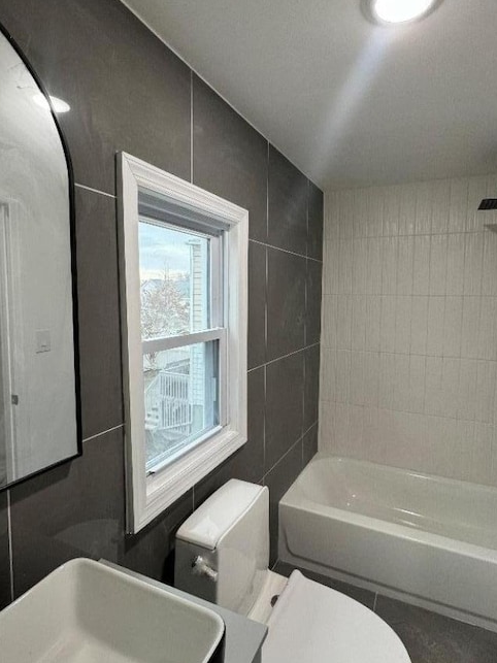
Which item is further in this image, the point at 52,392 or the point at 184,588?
the point at 184,588

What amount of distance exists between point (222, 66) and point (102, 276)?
2.83 feet

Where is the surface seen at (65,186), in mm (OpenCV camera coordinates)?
(-423, -343, 885)

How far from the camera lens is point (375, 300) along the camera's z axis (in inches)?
103

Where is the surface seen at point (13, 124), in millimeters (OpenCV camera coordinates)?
(-475, -427, 779)

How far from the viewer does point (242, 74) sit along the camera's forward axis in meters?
1.29

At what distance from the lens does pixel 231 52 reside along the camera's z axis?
1171 mm

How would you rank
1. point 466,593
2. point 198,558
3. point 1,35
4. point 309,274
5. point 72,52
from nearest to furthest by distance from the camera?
point 1,35, point 72,52, point 198,558, point 466,593, point 309,274

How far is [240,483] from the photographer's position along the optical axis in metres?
1.58

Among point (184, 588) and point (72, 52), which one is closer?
point (72, 52)

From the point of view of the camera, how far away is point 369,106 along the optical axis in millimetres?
1464

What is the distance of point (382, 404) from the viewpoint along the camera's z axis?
8.69 feet

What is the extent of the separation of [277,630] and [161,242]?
1.45m

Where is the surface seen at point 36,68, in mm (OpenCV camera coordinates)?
(-456, -575, 821)

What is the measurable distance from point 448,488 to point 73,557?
237cm

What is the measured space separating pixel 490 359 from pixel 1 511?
2.58m

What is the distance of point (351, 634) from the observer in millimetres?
1292

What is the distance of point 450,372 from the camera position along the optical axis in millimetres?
2407

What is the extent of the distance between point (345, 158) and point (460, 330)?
1.37 m

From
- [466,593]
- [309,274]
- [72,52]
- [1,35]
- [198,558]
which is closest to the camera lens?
[1,35]

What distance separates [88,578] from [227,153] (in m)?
1.46

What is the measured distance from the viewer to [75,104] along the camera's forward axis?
0.90 m
